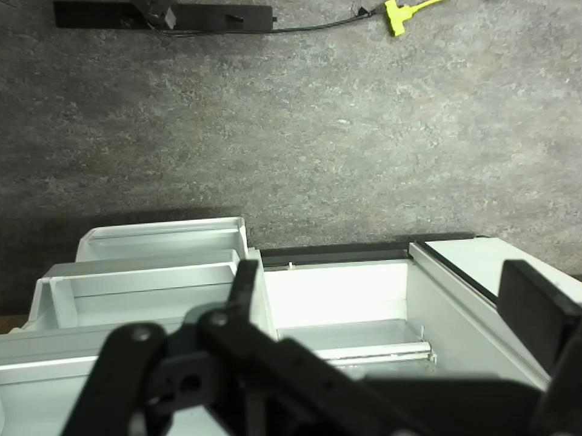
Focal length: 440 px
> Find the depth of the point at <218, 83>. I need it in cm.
around 137.8 cm
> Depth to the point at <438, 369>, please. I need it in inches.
around 48.0 in
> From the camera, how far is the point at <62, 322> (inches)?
around 37.4 in
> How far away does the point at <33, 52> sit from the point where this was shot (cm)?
around 131.6 cm
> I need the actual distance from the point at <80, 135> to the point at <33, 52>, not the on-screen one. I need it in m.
around 0.264 m
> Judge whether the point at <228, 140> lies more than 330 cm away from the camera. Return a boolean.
false
